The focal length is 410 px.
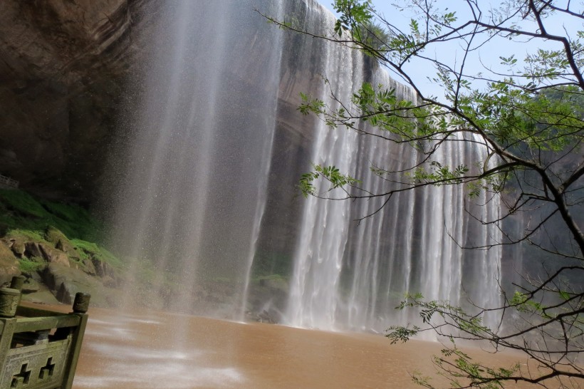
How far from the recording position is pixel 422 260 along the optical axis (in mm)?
24469

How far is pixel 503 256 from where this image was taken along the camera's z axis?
2805cm

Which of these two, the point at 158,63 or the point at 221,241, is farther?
the point at 221,241

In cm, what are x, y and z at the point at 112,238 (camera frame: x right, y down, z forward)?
(-796, 195, 1802)

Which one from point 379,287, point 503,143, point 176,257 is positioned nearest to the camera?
point 503,143

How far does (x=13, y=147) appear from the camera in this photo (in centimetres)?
1605

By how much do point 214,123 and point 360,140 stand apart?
8845 millimetres

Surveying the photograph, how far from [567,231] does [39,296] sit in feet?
94.8

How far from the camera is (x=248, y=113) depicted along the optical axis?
66.6 feet

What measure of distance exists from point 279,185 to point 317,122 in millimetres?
4119

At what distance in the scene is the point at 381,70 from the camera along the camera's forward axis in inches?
856

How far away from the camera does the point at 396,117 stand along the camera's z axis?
9.42 ft

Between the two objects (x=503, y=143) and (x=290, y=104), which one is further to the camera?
(x=290, y=104)

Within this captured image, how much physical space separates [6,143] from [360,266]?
1834 cm

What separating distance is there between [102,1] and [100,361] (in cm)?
1097

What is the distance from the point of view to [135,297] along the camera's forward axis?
1442 centimetres

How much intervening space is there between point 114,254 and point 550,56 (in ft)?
57.3

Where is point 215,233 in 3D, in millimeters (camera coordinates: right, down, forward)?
(-4137, 2097, 21906)

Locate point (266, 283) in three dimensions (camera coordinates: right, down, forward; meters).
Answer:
(-1.29, 4.38, 20.05)

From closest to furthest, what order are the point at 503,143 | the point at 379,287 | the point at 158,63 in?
1. the point at 503,143
2. the point at 158,63
3. the point at 379,287

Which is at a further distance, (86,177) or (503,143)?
(86,177)

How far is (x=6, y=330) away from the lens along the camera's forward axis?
2318 mm

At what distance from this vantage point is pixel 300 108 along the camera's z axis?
344cm
